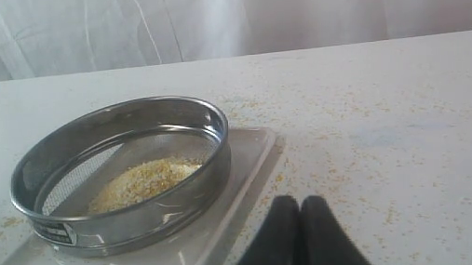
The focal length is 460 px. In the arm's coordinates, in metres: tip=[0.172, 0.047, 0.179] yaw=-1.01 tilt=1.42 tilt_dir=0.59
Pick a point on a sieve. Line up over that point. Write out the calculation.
Sieve: at (59, 178)
Going straight down, the gripper lands: below the image
Error right in the image ≈ -0.274 m
Error up in the image ≈ 0.305 m
Image right, in the arm's axes = (cos(yaw), sin(yaw)) = (cos(-1.01), sin(-1.01)) = (0.532, -0.847)
Image up, in the arm's axes = (-sin(yaw), cos(yaw)) = (0.847, 0.532)
Move = error right × image right + error up × image up = -0.274 × (0.532, -0.847) + 0.305 × (0.847, 0.532) = (0.113, 0.394) m
New position = tip + move = (0.172, 0.047) + (0.113, 0.394) = (0.285, 0.441) m
Length of the move = √(0.113² + 0.394²) = 0.410 m
Lined up before moving (within 0.02 m)? 0.410 ≥ 0.02, so no
